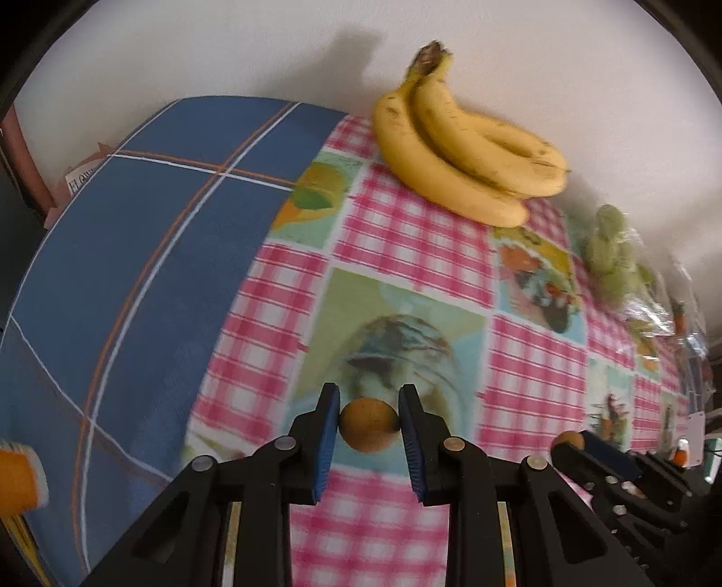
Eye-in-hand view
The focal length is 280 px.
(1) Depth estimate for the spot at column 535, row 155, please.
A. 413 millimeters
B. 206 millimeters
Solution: B
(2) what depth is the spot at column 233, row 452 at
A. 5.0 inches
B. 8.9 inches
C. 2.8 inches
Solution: A
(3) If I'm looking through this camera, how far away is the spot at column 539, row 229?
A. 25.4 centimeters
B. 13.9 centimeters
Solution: A
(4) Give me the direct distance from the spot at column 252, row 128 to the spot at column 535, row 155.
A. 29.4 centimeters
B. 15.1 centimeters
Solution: A
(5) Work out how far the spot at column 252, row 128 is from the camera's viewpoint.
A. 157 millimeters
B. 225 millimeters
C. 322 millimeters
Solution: B
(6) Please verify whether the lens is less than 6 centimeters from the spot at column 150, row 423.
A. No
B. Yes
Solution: A
